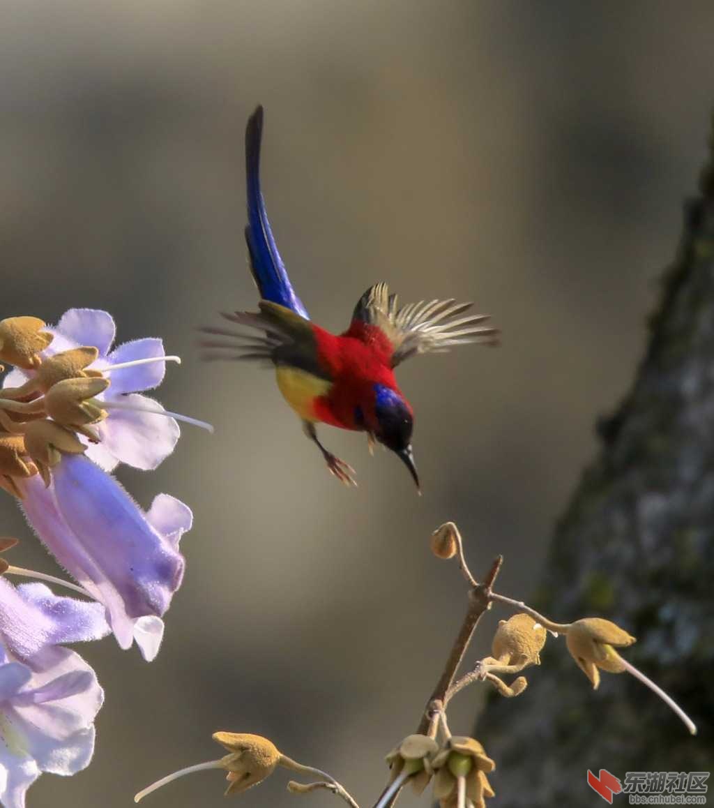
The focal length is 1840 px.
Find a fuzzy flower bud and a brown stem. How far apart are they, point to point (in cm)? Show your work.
Fuzzy flower bud: pixel (236, 762), depth ≈ 50.7 cm
Brown stem: pixel (462, 640), depth ≈ 49.4 cm
Difference in the image plane ≈ 7.1 cm
Depth difference = 50.7 − 49.4 = 1.3 cm
Total distance = √(difference in the image plane² + depth difference²) = √(7.1² + 1.3²) = 7.2 cm
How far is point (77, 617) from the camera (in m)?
0.545
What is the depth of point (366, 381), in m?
0.601
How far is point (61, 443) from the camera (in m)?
0.524
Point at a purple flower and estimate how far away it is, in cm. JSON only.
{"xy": [111, 545], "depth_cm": 52.2}
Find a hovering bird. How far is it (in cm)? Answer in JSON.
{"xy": [327, 356], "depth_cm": 61.0}
